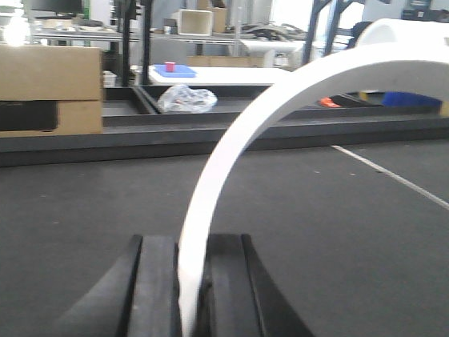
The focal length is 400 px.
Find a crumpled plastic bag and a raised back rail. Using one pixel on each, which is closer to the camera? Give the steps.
Crumpled plastic bag: pixel (186, 98), depth ≈ 190.3 cm
Raised back rail: pixel (178, 138), depth ≈ 107.8 cm
Compare the depths: 107.8 < 190.3
Answer: raised back rail
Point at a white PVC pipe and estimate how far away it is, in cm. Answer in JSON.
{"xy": [258, 118], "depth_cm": 12.2}
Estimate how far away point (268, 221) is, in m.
0.813
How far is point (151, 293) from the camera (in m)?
0.086
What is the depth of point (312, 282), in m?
0.645
